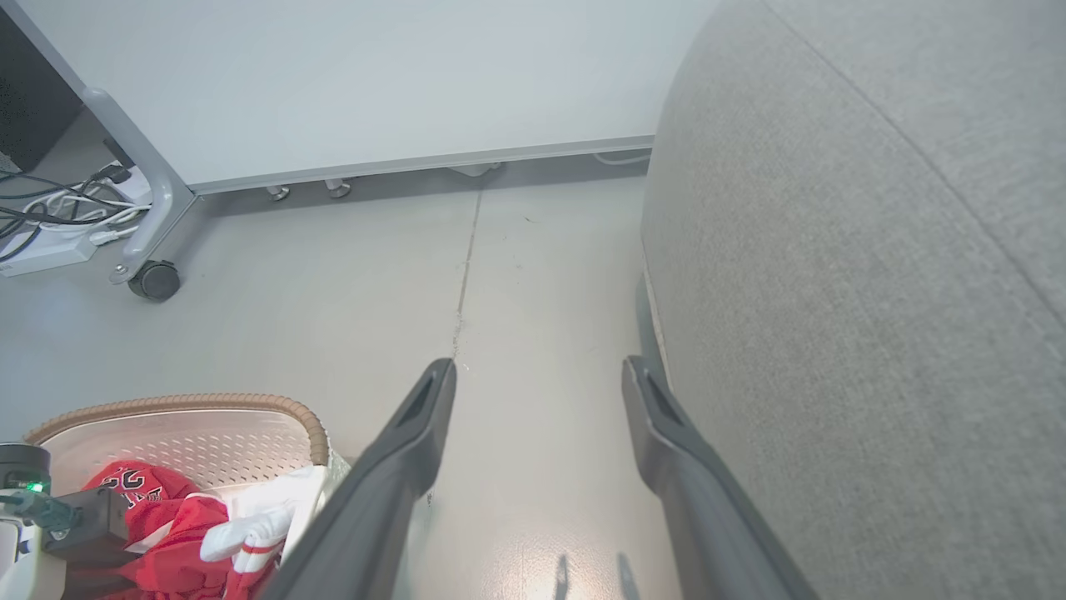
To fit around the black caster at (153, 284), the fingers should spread 0.061 meters.
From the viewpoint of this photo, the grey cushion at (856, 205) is 0.138 meters away.
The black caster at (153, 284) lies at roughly 0.597 meters from the camera.
